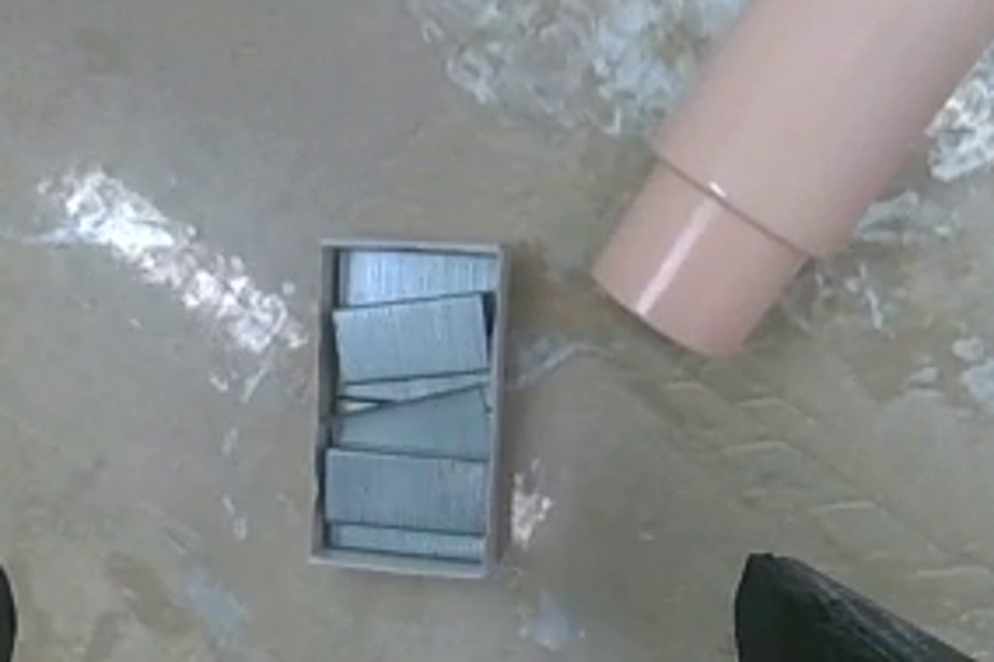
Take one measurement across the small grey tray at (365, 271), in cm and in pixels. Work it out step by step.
Physical size ≈ 5.3 cm
Edges: (404, 572), (414, 242)
Size in the image = √((414 − 404)² + (572 − 242)²) = 330 px
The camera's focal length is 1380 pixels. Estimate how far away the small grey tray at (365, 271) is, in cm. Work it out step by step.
Depth = focal length × physical size / size in the image = 1380 × 5.3 / 330 = 22.2 cm
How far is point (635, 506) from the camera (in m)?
0.227
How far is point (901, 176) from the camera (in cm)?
21.1
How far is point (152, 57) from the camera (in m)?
0.238
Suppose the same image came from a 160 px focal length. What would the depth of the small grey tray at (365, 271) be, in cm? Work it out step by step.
Depth = focal length × physical size / size in the image = 160 × 5.3 / 330 = 2.6 cm
